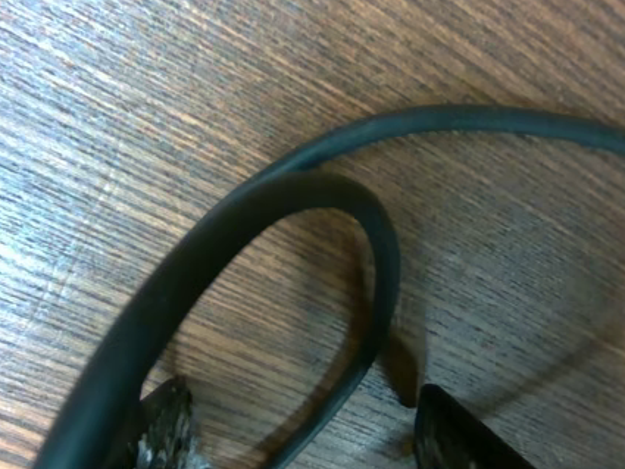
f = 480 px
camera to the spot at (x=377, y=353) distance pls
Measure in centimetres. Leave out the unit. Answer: 9.6
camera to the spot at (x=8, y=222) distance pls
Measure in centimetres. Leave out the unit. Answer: 8.2
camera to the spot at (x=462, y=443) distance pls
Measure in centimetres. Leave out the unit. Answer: 6.9
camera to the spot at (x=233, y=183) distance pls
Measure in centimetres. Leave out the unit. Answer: 8.3
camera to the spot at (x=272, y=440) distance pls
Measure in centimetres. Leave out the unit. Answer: 10.2
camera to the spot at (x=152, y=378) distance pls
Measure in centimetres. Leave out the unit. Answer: 9.5
